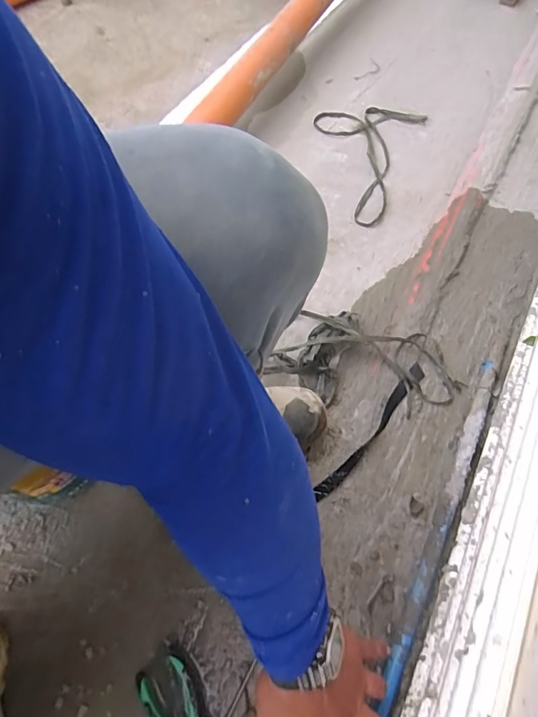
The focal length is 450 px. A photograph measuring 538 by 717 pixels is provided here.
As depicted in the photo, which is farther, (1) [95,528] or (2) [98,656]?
(1) [95,528]

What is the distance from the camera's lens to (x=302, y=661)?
1.233 feet

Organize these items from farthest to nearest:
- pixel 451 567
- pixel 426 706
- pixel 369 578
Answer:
1. pixel 369 578
2. pixel 451 567
3. pixel 426 706

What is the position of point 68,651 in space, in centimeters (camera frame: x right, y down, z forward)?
(-25.2, 37.2, 64.0)

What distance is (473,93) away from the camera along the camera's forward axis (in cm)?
103.9

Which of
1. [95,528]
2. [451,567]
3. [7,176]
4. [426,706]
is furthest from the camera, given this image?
[95,528]

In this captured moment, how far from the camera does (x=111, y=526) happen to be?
2.304 feet

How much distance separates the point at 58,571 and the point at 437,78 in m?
1.334

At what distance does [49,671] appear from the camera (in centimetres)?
63.1

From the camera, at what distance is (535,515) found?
14.99 inches

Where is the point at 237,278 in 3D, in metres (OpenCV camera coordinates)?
(-0.020, -0.056, 0.309)

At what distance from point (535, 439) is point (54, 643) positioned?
647mm

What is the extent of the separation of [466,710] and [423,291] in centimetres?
61.5

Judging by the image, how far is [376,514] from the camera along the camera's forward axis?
654mm

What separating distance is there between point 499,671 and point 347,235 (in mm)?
753

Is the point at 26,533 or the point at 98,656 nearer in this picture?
the point at 98,656

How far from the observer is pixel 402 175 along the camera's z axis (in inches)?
38.92

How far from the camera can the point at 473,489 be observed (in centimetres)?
59.3

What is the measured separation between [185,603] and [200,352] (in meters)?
0.520

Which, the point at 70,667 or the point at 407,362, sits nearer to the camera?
the point at 70,667

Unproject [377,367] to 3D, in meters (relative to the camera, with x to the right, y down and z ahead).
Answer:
(0.186, 0.012, 0.755)

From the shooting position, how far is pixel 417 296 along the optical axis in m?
0.804

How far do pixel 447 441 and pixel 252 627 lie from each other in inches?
17.29
